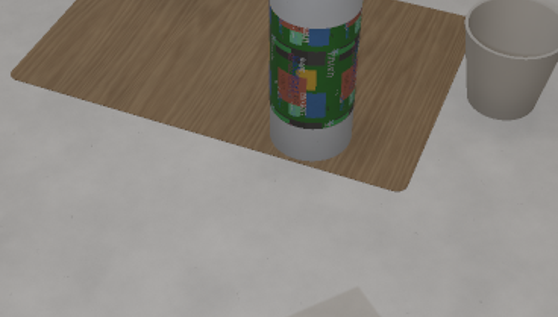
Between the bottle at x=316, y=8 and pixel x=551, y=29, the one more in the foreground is the bottle at x=316, y=8.
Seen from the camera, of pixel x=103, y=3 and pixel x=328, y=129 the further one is pixel x=103, y=3.
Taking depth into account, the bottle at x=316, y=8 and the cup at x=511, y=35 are 26.0 cm apart.
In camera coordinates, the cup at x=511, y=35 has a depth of 93.4 cm.
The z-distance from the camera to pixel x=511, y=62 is 85.5 cm.
